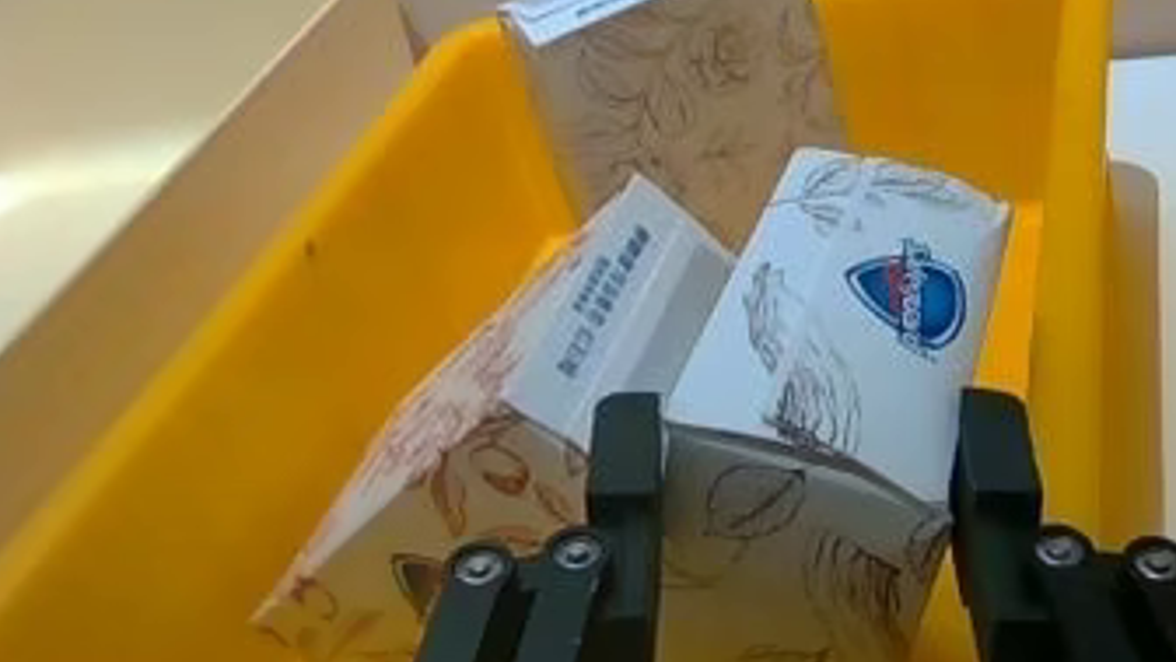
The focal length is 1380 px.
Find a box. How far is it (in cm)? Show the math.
Position in the image: (677, 68)
Edge pixels: (553, 146), (822, 44)
Size in pixels = √((822 − 553)² + (146 − 44)²) = 288 px
Actual size ≈ 6.2 cm
Depth = focal length × actual size ÷ size in pixels = 1380 × 6.2 ÷ 288 = 29.7 cm
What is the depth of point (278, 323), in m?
0.292
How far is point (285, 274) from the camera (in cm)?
29.5
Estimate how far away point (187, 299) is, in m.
0.322
